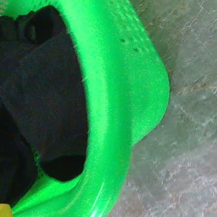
Query: How should the jaws travel relative to themselves to get to the green basket at (126,107)? Round it.
Result: Right 0 cm, then up 5 cm, then back 1 cm
